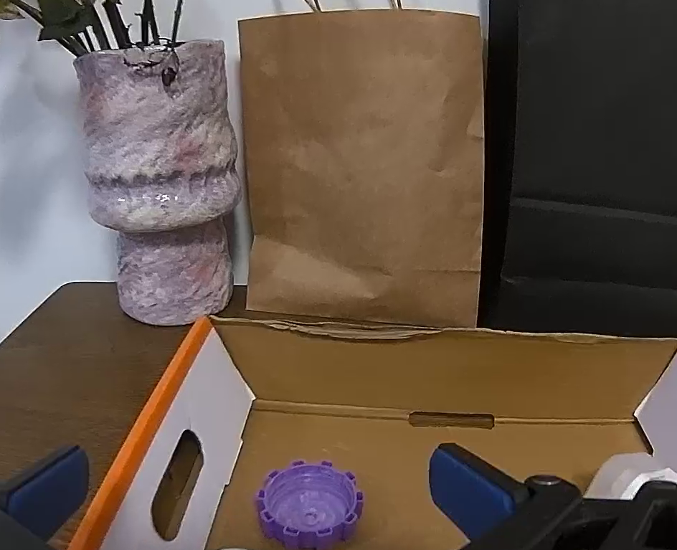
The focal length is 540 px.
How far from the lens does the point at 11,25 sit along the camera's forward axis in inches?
17.98

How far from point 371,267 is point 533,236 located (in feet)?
0.465

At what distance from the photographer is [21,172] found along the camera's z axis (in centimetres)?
52.4

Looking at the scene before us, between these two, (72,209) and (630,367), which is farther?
(72,209)

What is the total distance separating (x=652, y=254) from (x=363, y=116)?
27.1 centimetres

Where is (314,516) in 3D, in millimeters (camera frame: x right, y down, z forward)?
(-9, 120, 247)

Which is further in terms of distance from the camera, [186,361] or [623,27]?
[623,27]

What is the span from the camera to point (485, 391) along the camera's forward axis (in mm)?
341

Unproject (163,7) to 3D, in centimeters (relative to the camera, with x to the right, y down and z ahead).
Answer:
(-15.8, -26.1, 44.9)

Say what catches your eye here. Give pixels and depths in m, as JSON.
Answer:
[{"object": "brown paper bag", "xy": [363, 160], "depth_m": 0.438}, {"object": "open cardboard box", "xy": [443, 373], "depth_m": 0.338}, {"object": "black paper bag", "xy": [630, 140], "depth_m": 0.371}]

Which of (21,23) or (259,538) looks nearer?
(259,538)

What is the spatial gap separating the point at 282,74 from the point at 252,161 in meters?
0.084

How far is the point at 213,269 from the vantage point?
0.465m

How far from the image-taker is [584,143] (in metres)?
0.377

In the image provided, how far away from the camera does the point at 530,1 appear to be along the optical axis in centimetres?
34.4

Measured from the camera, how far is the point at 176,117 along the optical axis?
0.381 m

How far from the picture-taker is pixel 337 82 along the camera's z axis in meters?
0.425

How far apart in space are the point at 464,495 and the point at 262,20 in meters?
0.420
